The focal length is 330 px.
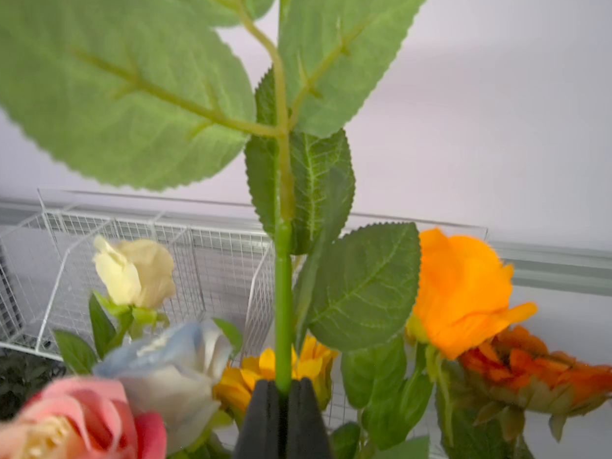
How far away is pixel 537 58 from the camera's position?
29.3cm

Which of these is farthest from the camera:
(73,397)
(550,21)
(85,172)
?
(550,21)

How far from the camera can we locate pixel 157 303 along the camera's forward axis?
0.896ft

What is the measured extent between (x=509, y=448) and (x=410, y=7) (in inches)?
9.41

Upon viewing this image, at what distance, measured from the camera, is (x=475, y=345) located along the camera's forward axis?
0.186 metres

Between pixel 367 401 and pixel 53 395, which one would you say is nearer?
pixel 53 395

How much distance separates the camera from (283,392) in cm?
8.7

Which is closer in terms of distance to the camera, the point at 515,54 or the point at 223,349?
the point at 223,349

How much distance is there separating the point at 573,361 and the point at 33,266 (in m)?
0.692

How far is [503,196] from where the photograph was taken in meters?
0.343

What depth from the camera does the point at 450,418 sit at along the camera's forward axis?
0.674ft

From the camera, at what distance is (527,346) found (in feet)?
0.672

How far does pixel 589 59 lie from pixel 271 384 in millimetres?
353

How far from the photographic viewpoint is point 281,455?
0.075 metres

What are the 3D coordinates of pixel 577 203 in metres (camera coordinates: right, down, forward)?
(0.251, -0.023, 0.332)

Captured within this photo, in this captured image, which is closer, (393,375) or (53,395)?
(53,395)

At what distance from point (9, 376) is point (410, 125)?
1.851ft

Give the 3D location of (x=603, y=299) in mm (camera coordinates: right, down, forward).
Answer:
(303, 66, 373)

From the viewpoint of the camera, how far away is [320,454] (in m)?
0.070

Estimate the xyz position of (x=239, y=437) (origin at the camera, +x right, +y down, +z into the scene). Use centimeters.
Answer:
(-1.5, 4.3, 7.4)

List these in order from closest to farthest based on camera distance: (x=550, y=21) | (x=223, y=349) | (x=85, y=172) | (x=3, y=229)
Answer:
(x=85, y=172) < (x=223, y=349) < (x=550, y=21) < (x=3, y=229)

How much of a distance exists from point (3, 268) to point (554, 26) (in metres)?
0.813
